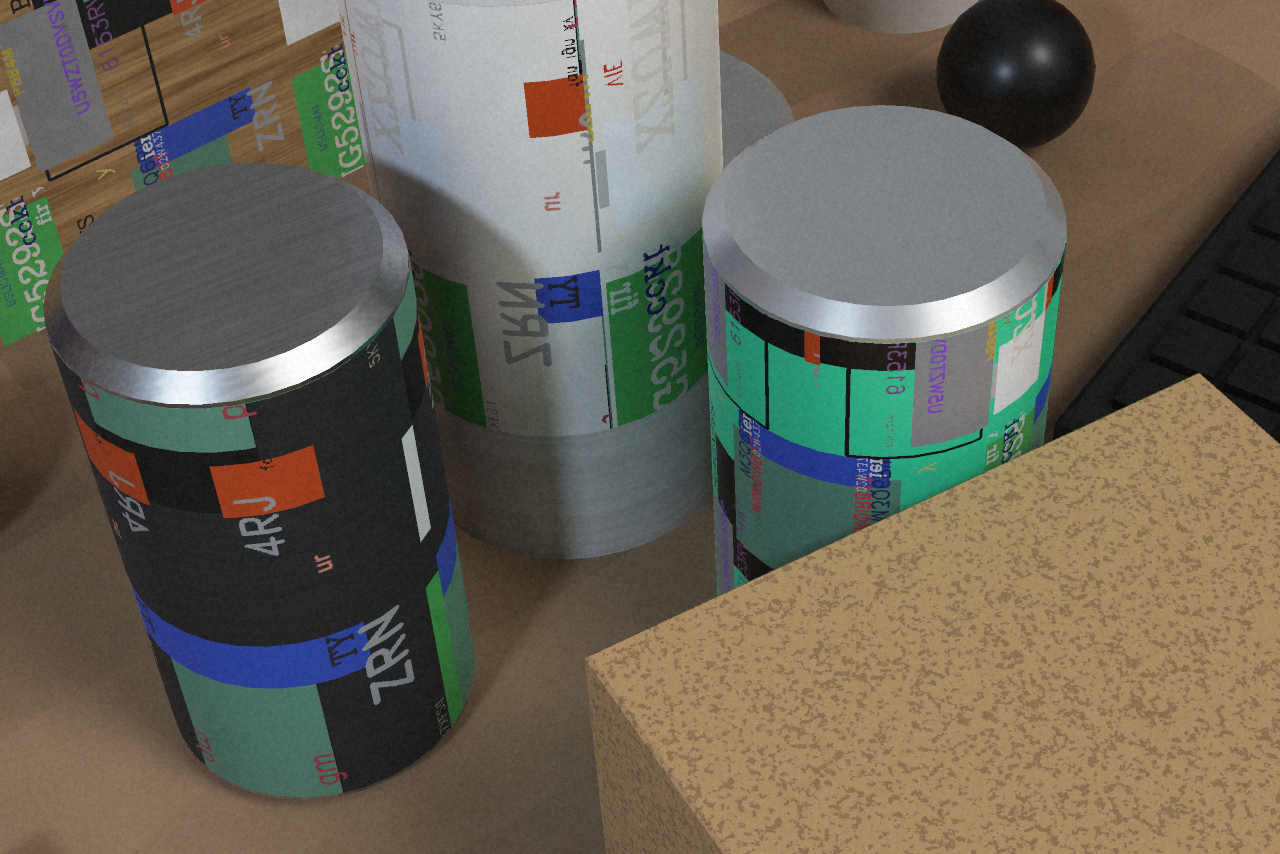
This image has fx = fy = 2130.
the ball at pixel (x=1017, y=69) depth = 561 mm
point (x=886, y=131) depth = 400 mm
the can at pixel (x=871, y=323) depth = 366 mm
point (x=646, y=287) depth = 442 mm
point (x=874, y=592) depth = 365 mm
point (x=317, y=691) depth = 418 mm
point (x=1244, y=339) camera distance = 512 mm
